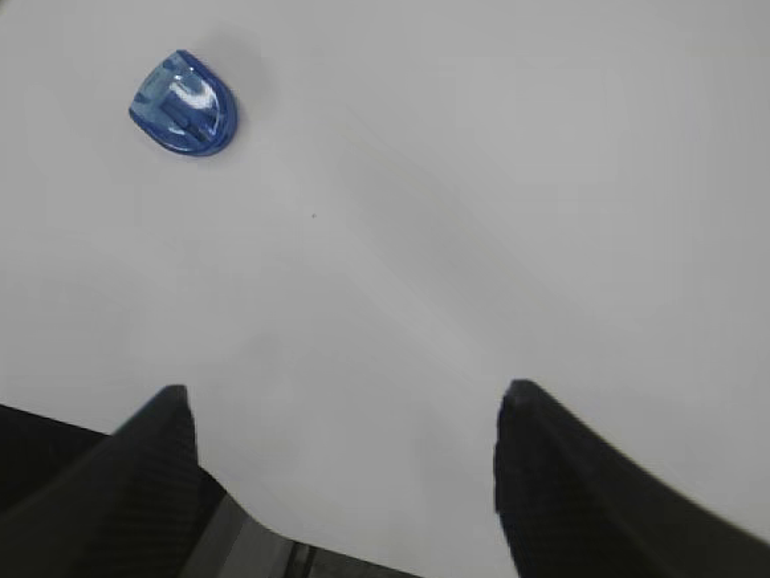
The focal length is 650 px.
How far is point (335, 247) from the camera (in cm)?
28.5
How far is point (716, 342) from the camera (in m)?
0.280
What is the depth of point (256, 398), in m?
0.295
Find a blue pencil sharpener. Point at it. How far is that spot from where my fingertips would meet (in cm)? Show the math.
Where the fingertips would meet: pixel (342, 401), depth ≈ 12.1 cm
Blue pencil sharpener: pixel (184, 108), depth ≈ 26.6 cm
Ahead = object depth − fingertip depth = 26.6 − 12.1 = 14.5 cm
Right of the fingertips ≈ -6.6 cm
Down from the fingertips ≈ -8.9 cm
Straight-line distance = √(ahead² + right² + down²) = √(14.5² + (-6.6)² + (-8.9)²) = 18.2 cm
